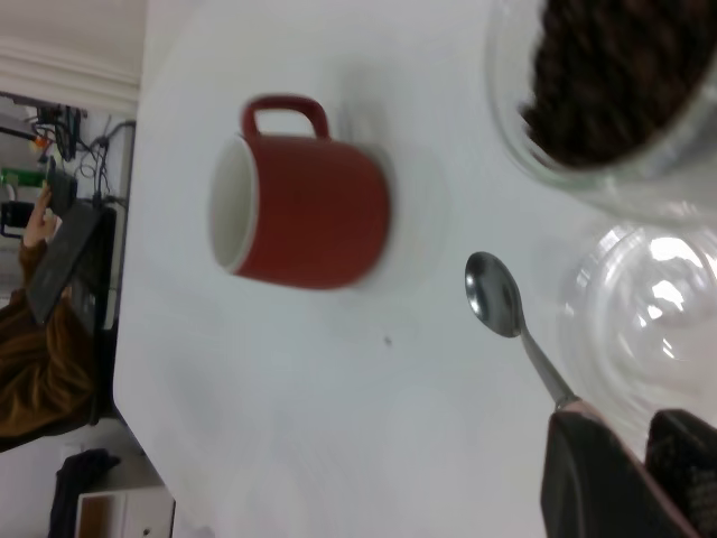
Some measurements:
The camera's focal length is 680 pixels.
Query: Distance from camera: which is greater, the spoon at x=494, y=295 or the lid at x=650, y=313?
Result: It's the lid.
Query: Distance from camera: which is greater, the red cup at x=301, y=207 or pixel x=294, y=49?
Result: It's pixel x=294, y=49.
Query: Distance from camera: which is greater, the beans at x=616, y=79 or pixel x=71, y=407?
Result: It's pixel x=71, y=407.
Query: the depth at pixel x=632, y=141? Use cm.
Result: Around 18.4 cm.
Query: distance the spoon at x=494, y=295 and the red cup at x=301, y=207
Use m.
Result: My estimate is 0.184 m.
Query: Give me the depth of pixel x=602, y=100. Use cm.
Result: 19.3 cm, roughly.
